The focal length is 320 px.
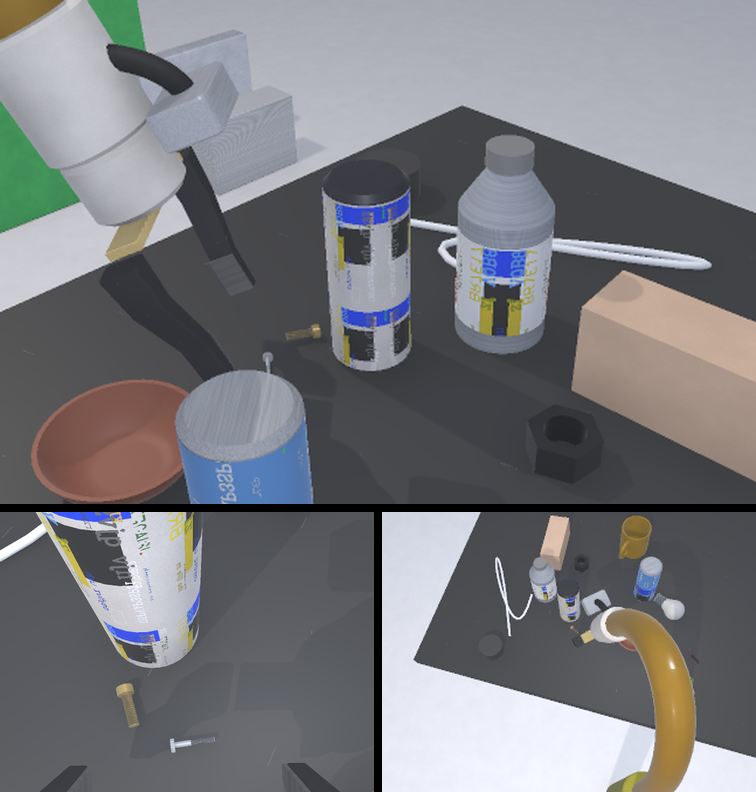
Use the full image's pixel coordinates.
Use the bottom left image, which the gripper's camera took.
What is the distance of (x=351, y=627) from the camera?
194 millimetres

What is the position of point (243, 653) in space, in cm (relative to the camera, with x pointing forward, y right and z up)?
(18.9, 3.4, -0.1)

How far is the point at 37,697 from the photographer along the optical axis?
181 mm

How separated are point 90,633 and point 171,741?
0.084 meters

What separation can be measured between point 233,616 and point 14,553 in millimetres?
157

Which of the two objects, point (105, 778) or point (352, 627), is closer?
point (105, 778)

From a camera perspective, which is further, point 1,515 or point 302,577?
point 1,515

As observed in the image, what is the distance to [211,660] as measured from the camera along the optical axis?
188 millimetres

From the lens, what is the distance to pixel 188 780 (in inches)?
6.43

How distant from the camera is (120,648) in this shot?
6.58 inches

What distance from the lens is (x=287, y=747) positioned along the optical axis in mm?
168

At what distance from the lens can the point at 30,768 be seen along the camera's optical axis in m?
0.167

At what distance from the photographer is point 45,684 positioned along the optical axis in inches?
7.24

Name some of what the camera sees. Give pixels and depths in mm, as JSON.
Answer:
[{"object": "can", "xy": [136, 577], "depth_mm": 101}, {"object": "bolt", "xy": [189, 742], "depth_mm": 165}]

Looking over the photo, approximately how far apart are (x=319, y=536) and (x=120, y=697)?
0.174m

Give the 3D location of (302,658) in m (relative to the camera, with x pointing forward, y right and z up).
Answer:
(0.187, 0.068, -0.004)

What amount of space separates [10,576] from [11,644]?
0.169ft

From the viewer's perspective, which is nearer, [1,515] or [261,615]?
[261,615]
